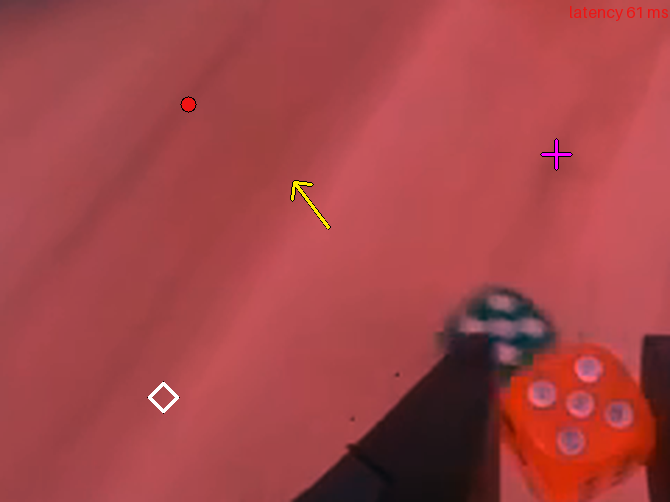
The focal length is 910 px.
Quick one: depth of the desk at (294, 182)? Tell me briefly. The desk at (294, 182) sits about 0.162 m away.
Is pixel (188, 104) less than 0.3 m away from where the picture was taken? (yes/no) Yes
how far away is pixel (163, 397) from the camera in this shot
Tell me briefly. That's 0.143 m.
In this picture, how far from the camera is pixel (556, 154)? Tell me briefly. It's roughly 0.162 m from the lens.
